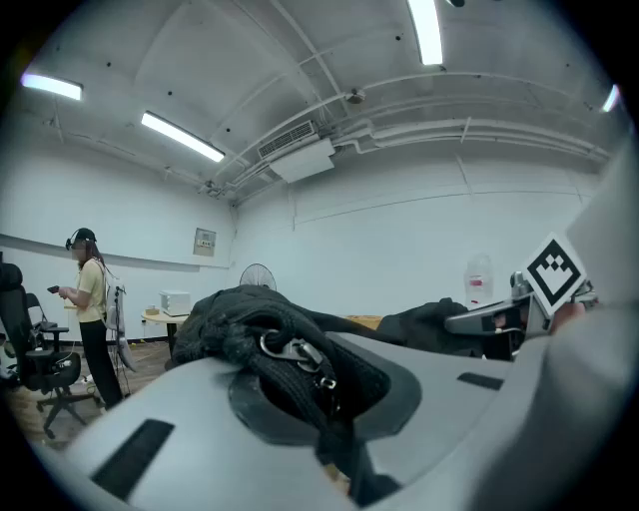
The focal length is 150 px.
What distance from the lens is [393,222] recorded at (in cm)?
180.5

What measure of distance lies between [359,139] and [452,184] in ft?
4.874

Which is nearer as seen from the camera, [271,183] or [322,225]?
[322,225]

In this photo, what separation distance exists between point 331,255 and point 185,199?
3.158 metres

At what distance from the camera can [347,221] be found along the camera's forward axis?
210.4 centimetres

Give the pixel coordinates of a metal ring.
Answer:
(285, 351)

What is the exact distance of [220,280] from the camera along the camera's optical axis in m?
3.089

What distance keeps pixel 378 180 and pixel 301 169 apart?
1179mm

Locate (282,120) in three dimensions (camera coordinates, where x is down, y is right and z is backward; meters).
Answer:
(-2.028, -0.532, -1.741)

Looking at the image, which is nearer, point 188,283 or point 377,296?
point 377,296

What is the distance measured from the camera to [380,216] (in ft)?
6.204

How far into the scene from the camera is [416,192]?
1.688 metres

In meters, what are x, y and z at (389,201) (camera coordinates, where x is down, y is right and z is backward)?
(-0.763, 0.957, -1.850)

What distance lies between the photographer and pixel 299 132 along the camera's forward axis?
5.139 ft

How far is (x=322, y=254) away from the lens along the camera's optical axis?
2236mm

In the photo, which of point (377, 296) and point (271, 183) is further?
point (271, 183)

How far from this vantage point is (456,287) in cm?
137.5

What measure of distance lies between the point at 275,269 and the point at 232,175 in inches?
84.17
